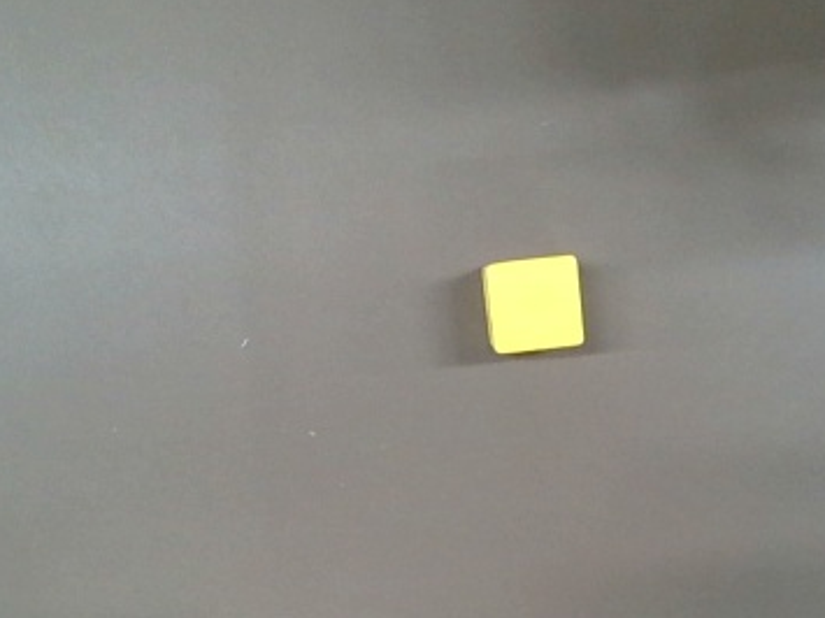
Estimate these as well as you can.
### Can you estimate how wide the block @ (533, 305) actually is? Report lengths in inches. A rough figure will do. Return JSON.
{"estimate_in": 2}

